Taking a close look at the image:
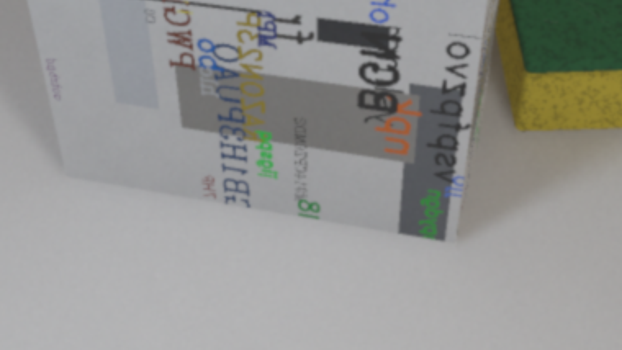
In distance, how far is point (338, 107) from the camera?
1.411 feet

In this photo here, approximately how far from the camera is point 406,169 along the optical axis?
1.456 feet

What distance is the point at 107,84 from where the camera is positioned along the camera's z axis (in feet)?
1.473

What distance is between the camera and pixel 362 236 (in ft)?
1.540

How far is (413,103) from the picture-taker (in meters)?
0.421

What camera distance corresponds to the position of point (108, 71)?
1.456ft
